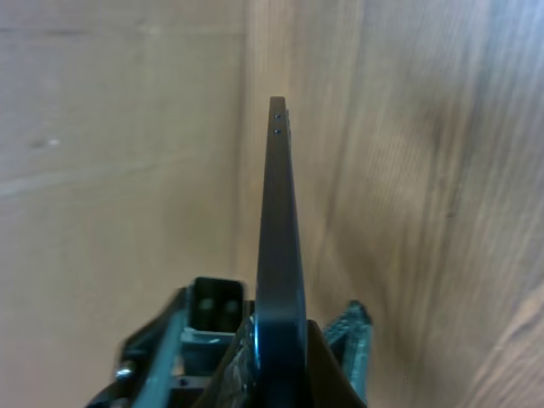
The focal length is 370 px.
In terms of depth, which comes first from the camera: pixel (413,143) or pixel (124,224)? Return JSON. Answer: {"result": "pixel (413,143)"}
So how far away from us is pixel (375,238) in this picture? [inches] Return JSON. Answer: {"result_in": 15}
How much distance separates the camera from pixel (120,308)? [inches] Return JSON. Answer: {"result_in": 19}
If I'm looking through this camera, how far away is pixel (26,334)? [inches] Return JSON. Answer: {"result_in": 16}
